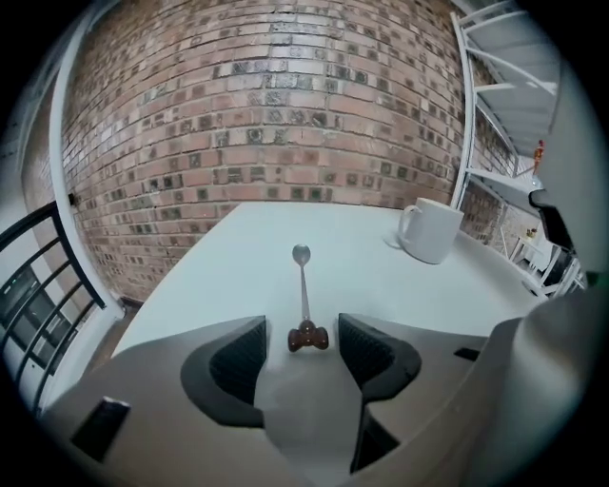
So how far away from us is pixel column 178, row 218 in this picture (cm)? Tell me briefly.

It's 46.0 centimeters away.

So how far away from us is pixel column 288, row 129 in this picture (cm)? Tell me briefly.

It's 37.5 centimeters away.

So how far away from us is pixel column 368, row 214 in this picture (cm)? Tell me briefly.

It's 43.1 centimeters away.

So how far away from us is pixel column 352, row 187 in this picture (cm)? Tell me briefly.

It's 48.2 centimeters away.

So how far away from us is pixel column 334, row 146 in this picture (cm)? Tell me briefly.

It's 41.0 centimeters away.

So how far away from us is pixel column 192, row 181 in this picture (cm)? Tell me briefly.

It's 40.8 centimeters away.

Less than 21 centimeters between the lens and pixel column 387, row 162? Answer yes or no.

No

